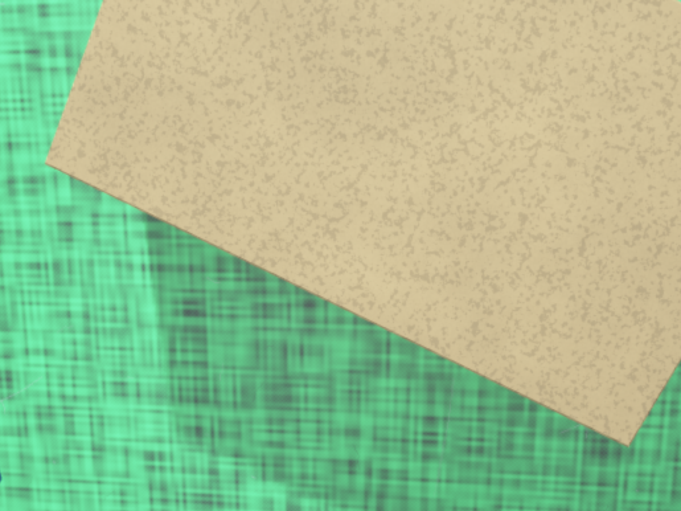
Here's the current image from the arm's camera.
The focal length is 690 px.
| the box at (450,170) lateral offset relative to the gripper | Right: 0.029 m |
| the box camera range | 0.218 m |
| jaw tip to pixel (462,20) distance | 0.157 m |
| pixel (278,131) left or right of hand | Left |
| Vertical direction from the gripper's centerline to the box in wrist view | Up |
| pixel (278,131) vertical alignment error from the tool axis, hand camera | Up: 0.021 m |
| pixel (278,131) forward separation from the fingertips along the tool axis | 0.141 m |
